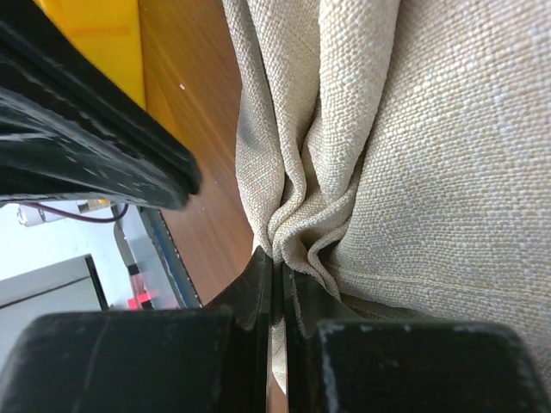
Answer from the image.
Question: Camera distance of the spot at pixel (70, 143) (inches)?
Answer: 3.2 in

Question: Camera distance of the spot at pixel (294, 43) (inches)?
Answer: 3.5 in

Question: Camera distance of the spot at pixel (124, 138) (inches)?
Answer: 3.2 in

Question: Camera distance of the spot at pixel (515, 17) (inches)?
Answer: 2.4 in

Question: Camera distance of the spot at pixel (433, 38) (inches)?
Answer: 2.7 in

